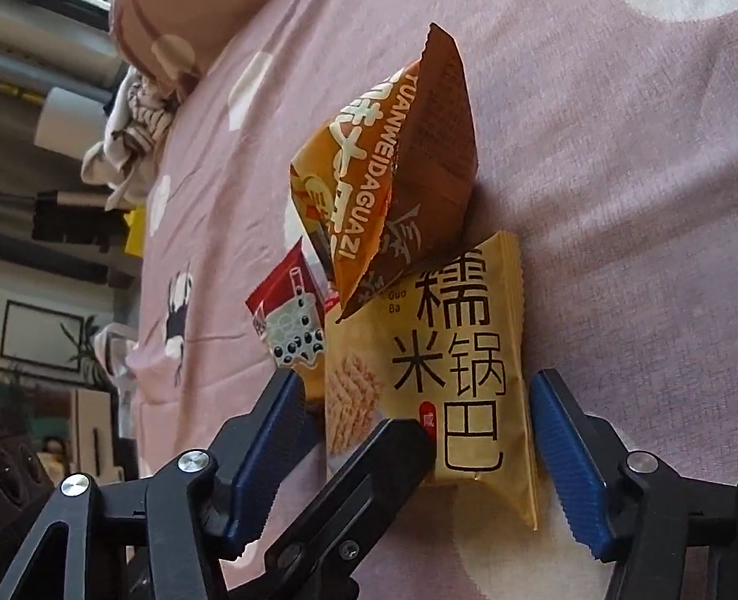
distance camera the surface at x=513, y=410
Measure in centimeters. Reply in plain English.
The depth is 10.0 cm.
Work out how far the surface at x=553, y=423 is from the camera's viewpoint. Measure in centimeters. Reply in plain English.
9.2 cm.
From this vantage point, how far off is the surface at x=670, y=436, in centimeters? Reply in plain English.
Approximately 8.5 cm.
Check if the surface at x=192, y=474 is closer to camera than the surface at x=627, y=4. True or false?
True.
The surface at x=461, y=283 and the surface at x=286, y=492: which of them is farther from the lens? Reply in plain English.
My answer is the surface at x=286, y=492.
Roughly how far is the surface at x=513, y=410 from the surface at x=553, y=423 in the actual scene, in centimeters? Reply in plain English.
That's roughly 1.1 cm.
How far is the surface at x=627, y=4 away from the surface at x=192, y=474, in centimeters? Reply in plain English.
About 18.3 cm apart.
